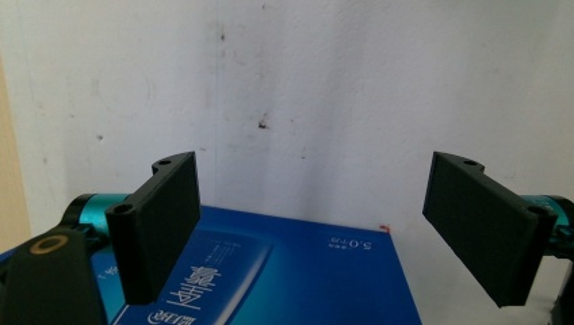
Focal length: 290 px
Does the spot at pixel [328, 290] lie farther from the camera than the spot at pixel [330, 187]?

no

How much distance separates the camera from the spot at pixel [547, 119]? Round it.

21 cm or so.

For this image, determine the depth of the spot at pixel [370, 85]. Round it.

22 cm or so.

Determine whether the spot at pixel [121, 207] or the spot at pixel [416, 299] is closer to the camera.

The spot at pixel [121, 207] is closer.

